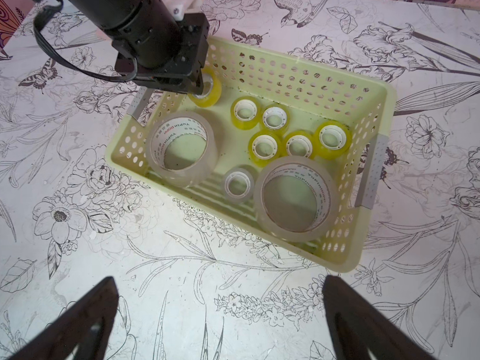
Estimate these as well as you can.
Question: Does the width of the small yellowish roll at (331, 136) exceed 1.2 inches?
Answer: yes

